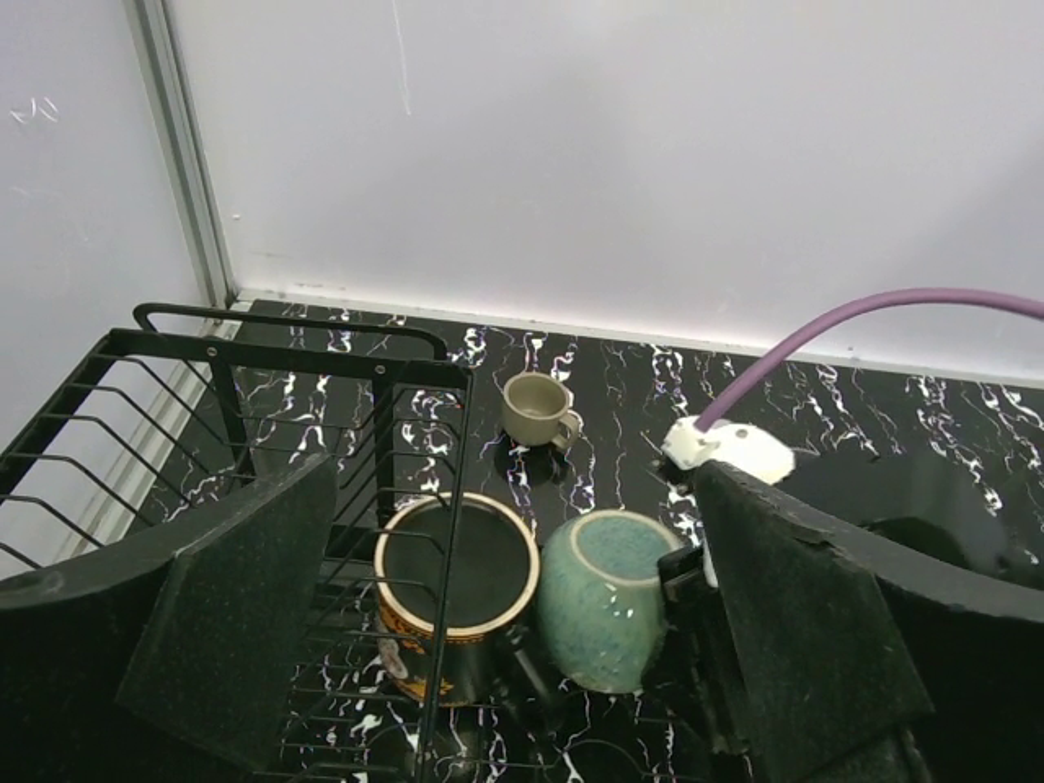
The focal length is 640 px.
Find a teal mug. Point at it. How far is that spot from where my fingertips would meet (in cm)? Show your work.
Where the fingertips would meet: at (516, 480), depth ≈ 14.9 cm
Teal mug: at (599, 602), depth ≈ 37.7 cm
Ahead = object depth − fingertip depth = 37.7 − 14.9 = 22.8 cm
Right of the fingertips ≈ 4.7 cm
Down from the fingertips ≈ 10.3 cm
Straight-line distance = √(ahead² + right² + down²) = √(22.8² + 4.7² + 10.3²) = 25.5 cm
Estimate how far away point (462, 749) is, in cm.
44.2
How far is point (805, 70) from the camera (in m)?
0.613
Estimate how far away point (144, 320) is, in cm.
34.2
